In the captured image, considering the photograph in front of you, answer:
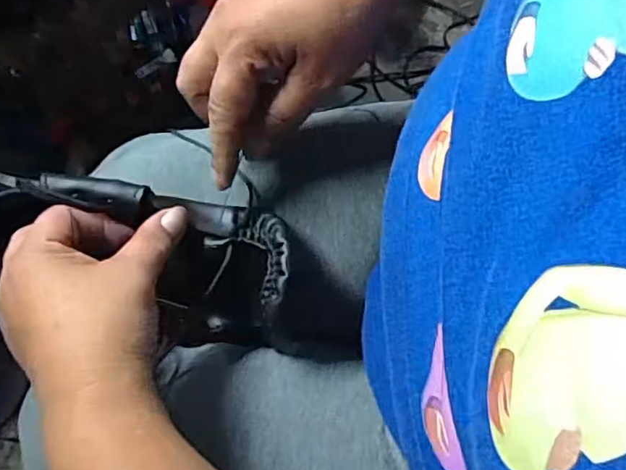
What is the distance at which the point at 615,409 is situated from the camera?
0.398 feet

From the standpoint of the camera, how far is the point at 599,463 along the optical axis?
0.120 metres

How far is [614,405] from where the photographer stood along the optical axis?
12.2 centimetres

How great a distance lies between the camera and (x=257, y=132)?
1.002 ft

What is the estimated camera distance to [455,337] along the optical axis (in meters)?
0.177

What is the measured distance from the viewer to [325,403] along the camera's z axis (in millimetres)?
313

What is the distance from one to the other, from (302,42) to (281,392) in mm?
182

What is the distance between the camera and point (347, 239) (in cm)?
34.0

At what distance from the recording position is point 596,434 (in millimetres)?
123

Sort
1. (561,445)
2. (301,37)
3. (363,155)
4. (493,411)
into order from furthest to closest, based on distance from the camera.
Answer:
(363,155) > (301,37) > (493,411) > (561,445)

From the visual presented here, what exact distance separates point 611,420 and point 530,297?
3.7 centimetres

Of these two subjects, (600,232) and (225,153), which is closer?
(600,232)

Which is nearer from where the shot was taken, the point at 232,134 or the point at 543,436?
the point at 543,436

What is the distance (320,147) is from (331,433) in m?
0.163

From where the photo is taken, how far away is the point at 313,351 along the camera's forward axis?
0.352 m

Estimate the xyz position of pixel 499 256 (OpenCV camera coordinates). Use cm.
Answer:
(5.2, 0.6, 16.3)

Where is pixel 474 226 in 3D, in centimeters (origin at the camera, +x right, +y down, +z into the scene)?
(4.8, -0.3, 17.5)

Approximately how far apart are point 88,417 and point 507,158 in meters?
0.177

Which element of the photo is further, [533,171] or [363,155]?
[363,155]

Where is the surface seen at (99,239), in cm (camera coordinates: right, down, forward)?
(-11.4, 0.2, 30.6)

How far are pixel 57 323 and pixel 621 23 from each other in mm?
224

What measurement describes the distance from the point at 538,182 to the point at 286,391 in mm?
203

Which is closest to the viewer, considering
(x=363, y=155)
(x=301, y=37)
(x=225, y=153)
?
(x=301, y=37)
